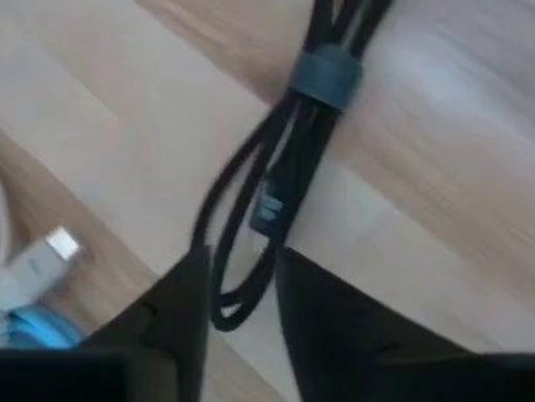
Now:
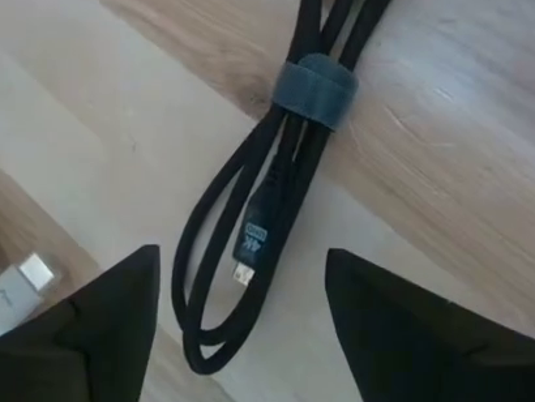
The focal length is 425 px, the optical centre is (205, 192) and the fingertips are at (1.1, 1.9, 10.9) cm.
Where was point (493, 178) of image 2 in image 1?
[487, 162]
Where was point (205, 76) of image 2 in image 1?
[224, 66]
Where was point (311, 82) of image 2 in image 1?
[323, 70]
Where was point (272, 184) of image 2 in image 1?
[286, 161]
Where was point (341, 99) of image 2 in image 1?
[349, 86]
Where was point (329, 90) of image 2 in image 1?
[339, 77]
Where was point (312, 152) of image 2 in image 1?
[322, 132]
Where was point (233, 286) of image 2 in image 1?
[249, 253]
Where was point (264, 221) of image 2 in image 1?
[279, 193]
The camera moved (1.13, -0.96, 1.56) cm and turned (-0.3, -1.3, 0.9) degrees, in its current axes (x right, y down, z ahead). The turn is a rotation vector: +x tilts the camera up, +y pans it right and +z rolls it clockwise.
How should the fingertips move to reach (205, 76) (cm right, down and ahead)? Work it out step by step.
Same point in image 1: (224, 66)
Lens distortion: small
With the camera's turn undone = (224, 66) rotated by (0.3, 1.3, -0.9) degrees = (232, 63)
Shift in x = 232 - 205 = 27 px
Pixels from centre = 232 - 205 = 27 px
Depth = (focal length * move right - pixels from centre * move ahead) / shift = (425 * 1.13 - 27 * 1.56) / 27 = (480.25 - 42.12) / 27 = 438.13 / 27 = 16.2 cm
Right of the camera = (x - centre x) * depth / focal length = (205 - 205) * 16.2 / 425 = 0.0 cm
Down from the camera = (y - centre y) * depth / focal length = (76 - 192) * 16.2 / 425 = -4.4 cm
Offset = (right, down, depth) - fingertips = (0.0, -4.4, 16.2) - (1.1, 1.9, 10.9) = (-1.1, -6.3, 5.3) cm
Would the fingertips close on that exact spot? no
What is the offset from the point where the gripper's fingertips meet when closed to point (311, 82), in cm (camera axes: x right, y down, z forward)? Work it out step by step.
Same point in image 1: (323, 70)
Lens distortion: small
With the camera's turn undone = (323, 70) rotated by (0.3, 1.3, -0.9) degrees = (332, 65)
Shift in x = 332 - 311 = 21 px
Pixels from centre = 332 - 205 = 127 px
Depth = (focal length * move right - pixels from centre * move ahead) / shift = (425 * 1.13 - 127 * 1.56) / 21 = (480.25 - 198.12) / 21 = 282.13 / 21 = 13.4 cm
Right of the camera = (x - centre x) * depth / focal length = (311 - 205) * 13.4 / 425 = 3.3 cm
Down from the camera = (y - centre y) * depth / focal length = (82 - 192) * 13.4 / 425 = -3.5 cm
Offset = (right, down, depth) - fingertips = (3.3, -3.5, 13.4) - (1.1, 1.9, 10.9) = (2.2, -5.4, 2.5) cm
Would the fingertips close on that exact spot? no
